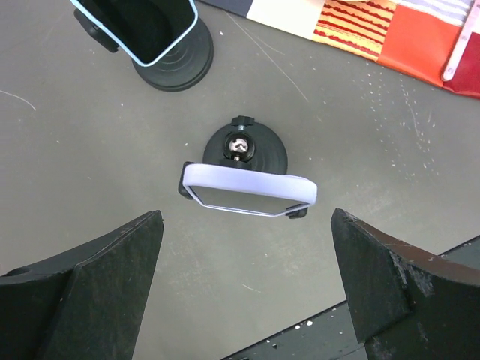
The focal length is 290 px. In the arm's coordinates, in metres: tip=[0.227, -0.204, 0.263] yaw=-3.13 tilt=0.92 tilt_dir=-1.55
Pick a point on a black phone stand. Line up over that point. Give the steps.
Black phone stand: at (185, 64)
Where the gripper would land: (248, 212)
Offset right in the image ~ -0.086 m
Offset up in the image ~ 0.186 m
Image right, in the arm's axes = (cos(yaw), sin(yaw)) = (cos(-3.13), sin(-3.13)) = (-1.000, -0.012)
Image up, in the arm's axes = (-sin(yaw), cos(yaw)) = (0.012, -1.000)
Move = offset right * image right + offset up * image up = -0.086 * (-1.000, -0.012) + 0.186 * (0.012, -1.000) = (0.088, -0.185) m
Goal = tip + move = (0.227, -0.204) + (0.088, -0.185) = (0.315, -0.389) m
Length of the move = sqrt(0.088**2 + (-0.185)**2) = 0.205 m
Lined up before moving (within 0.02 m)? 0.205 >= 0.02, so no
